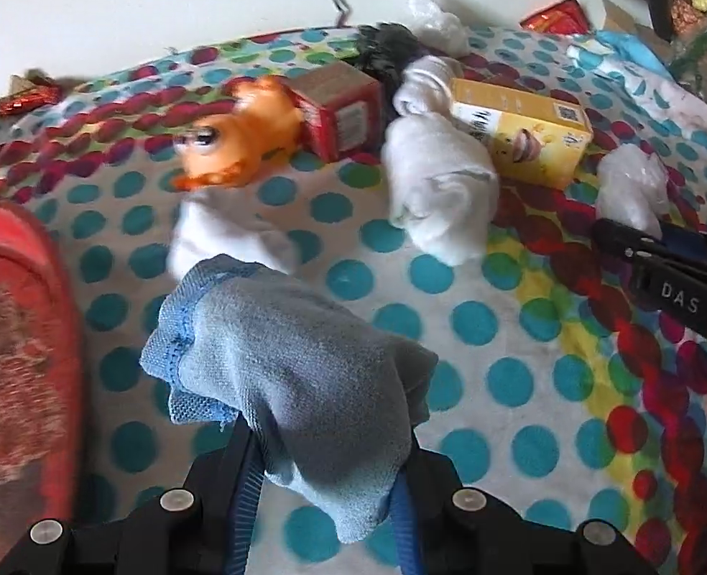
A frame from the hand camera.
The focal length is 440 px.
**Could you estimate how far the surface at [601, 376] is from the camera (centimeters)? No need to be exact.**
Roughly 20 centimeters.

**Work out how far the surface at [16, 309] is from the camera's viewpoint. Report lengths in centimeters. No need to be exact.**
Roughly 21 centimeters.

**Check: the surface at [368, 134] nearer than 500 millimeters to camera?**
Yes.

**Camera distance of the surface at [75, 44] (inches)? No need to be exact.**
Roughly 12 inches.

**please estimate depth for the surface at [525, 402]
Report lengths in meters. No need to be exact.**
Roughly 0.19 meters.

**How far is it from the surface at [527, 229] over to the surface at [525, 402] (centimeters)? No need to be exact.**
Roughly 11 centimeters.

